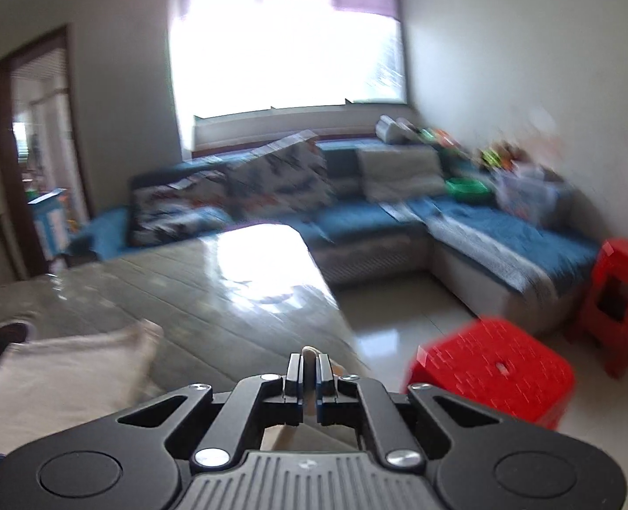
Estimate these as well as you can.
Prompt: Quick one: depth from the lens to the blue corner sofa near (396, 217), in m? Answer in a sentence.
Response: The z-distance from the camera to the blue corner sofa near (396, 217) is 1.8 metres.

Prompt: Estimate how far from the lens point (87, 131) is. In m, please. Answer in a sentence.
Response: The distance from the camera to point (87, 131) comes out to 1.8 metres.

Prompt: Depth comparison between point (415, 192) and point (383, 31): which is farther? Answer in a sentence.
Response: Comparing point (383, 31) and point (415, 192), the more distant object is point (383, 31).

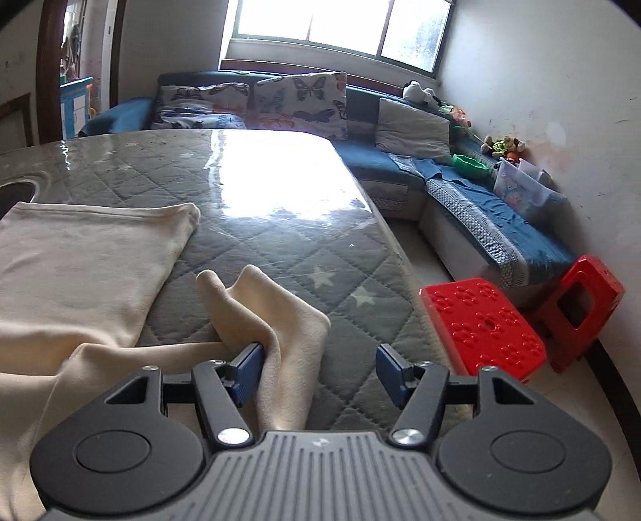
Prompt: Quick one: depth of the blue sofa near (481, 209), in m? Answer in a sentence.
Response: The z-distance from the camera to the blue sofa near (481, 209) is 1.4 metres.

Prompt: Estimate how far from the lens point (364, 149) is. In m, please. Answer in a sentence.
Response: The distance from the camera to point (364, 149) comes out to 1.8 metres.

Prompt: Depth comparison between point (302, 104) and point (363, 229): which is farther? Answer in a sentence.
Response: Comparing point (363, 229) and point (302, 104), the more distant object is point (302, 104).

